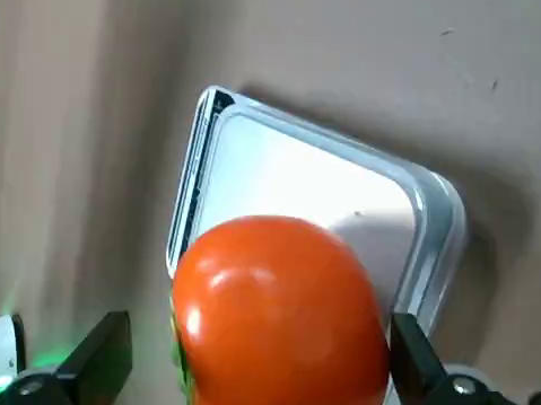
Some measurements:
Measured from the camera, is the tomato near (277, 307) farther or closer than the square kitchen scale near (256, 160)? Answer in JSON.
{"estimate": "closer"}
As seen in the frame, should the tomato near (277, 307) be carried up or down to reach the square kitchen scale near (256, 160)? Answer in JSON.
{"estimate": "up"}
